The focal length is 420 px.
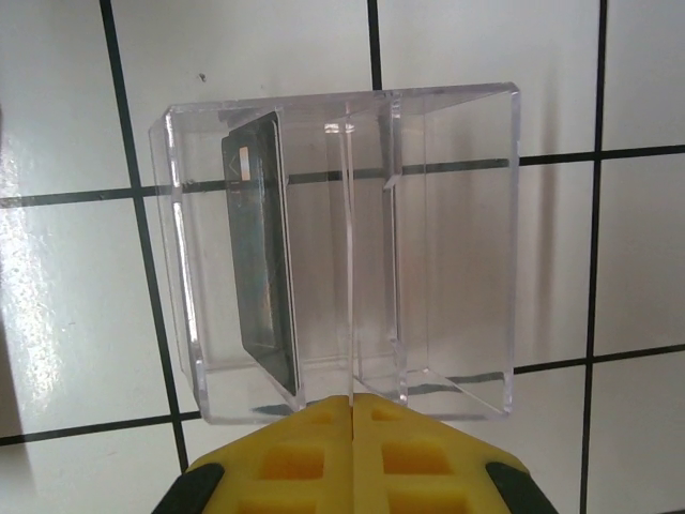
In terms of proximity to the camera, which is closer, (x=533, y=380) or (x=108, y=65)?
(x=108, y=65)

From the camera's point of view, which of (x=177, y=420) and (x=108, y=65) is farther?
(x=177, y=420)

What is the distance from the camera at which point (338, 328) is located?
18.9 cm

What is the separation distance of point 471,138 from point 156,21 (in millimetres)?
133

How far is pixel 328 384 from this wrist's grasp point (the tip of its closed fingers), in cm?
10.2

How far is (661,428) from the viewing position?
0.737ft

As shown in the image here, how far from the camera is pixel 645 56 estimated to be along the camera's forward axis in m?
0.185

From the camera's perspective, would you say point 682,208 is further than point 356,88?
Yes

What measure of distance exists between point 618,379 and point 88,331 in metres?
0.253

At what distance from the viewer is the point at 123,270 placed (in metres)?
0.173

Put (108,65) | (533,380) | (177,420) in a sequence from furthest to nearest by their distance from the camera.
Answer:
(533,380) > (177,420) > (108,65)

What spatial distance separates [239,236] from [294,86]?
0.210 ft

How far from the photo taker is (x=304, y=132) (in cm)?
17.1

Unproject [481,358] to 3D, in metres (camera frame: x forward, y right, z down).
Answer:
(0.201, 0.066, 0.046)

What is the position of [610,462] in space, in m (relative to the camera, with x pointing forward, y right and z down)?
(0.224, 0.144, 0.107)

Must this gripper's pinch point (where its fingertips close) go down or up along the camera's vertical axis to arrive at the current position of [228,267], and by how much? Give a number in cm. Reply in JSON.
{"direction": "up", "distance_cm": 3.2}

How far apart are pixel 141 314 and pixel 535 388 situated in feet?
0.618

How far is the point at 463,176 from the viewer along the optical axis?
0.604ft

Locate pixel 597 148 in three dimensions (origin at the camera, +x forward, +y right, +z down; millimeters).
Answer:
(190, 116, -51)

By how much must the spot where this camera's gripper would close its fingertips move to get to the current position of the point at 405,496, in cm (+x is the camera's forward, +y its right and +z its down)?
(-3.6, 0.6, -0.3)

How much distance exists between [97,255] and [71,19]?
8.8cm

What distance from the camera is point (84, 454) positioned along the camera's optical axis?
0.609 feet

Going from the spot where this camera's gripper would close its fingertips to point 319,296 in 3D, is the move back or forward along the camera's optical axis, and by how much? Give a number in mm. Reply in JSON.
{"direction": "forward", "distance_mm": 92}

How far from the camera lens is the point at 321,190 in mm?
177

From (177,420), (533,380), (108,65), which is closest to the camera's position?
(108,65)

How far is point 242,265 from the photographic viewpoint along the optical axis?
0.565ft

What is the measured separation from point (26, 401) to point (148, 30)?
160 mm
